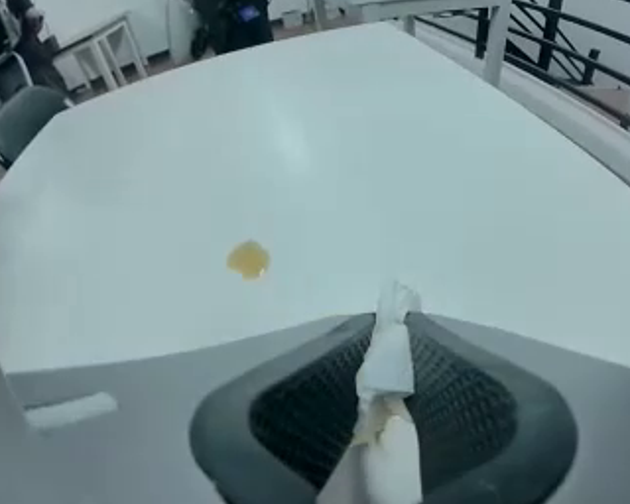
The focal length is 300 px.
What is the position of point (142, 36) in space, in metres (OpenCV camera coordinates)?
(-2.247, -2.359, 2.885)

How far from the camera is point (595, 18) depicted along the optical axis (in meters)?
2.126

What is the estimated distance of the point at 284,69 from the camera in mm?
298

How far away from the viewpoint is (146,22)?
2.762 meters

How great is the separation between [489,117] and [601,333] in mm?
164

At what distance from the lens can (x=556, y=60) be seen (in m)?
2.633

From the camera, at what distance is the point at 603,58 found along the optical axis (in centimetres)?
238.4

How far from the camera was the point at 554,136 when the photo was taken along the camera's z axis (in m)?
0.144

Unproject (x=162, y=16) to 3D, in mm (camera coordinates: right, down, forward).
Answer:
(-1986, -2545, 2755)

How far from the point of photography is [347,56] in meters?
0.293

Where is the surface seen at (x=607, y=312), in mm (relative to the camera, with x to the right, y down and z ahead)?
(113, 33, 87)

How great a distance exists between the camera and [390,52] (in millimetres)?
281

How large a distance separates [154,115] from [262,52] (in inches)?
6.58

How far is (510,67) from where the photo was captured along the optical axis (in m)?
1.326

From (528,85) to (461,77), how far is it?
1593mm
